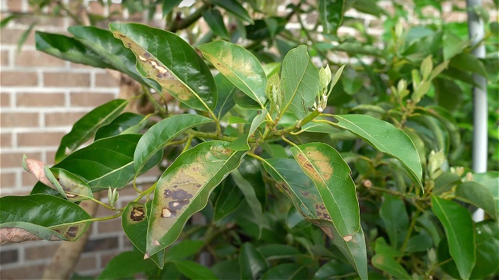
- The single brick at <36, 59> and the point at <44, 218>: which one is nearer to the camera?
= point at <44, 218>
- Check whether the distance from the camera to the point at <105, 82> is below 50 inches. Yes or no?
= no
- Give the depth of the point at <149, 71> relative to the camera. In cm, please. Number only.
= 146.8
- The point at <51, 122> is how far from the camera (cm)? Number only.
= 293.6
